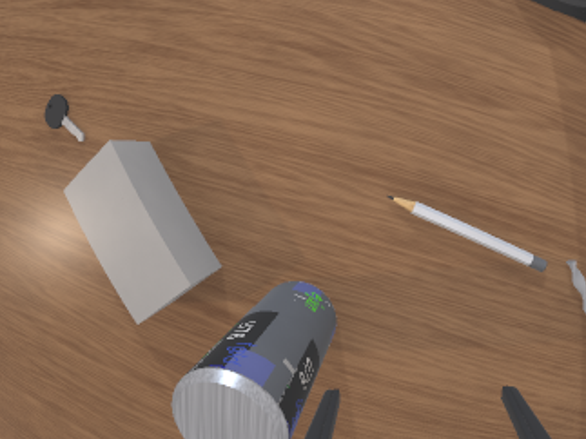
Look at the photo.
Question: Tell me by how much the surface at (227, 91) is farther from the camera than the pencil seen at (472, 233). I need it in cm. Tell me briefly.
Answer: Around 3.9 centimeters deeper.

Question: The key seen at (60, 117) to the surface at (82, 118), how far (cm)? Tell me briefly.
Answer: Roughly 2.5 centimeters in a straight line.

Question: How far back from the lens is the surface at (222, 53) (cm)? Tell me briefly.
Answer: That's 27.5 centimeters.

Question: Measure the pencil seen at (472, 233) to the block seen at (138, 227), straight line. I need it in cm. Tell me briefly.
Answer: Straight line: 20.8 centimeters.

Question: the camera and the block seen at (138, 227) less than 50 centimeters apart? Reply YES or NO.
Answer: YES

